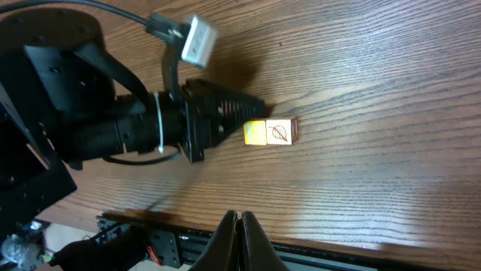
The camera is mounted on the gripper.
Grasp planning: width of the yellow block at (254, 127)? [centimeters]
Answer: 2.7 cm
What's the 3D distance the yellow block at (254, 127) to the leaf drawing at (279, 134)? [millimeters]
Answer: 34 mm
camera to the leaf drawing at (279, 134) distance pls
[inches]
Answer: 11.3 in
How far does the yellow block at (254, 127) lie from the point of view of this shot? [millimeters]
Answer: 302 mm
